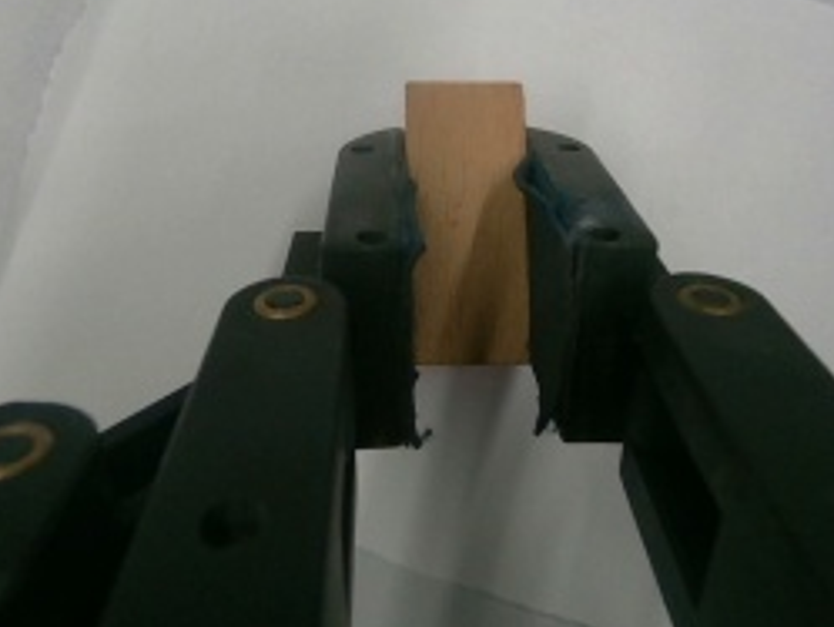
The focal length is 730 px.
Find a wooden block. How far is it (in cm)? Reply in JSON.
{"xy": [463, 115], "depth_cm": 9.4}
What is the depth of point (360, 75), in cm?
11.5
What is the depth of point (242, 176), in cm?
11.3
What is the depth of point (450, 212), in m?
0.094
